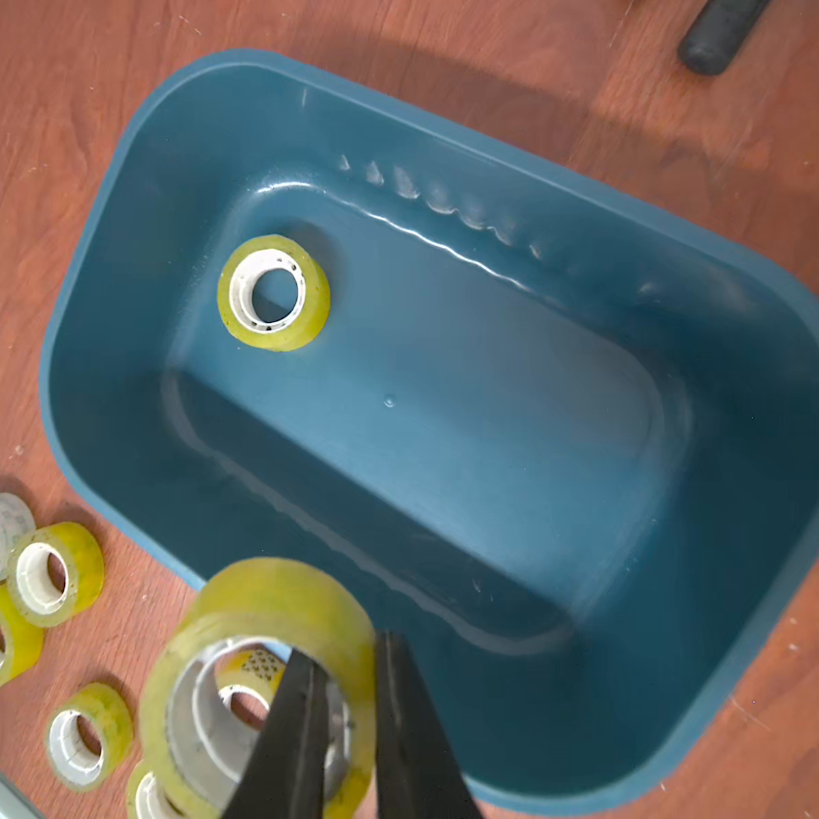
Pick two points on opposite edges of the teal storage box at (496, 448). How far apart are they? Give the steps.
Actual size ≈ 24.6 cm
Endpoints: (97, 195), (776, 625)
Apparent size = √((776 - 97)² + (625 - 195)²) = 804 px
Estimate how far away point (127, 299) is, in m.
0.198
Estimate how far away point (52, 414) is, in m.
0.175
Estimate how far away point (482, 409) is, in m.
0.196
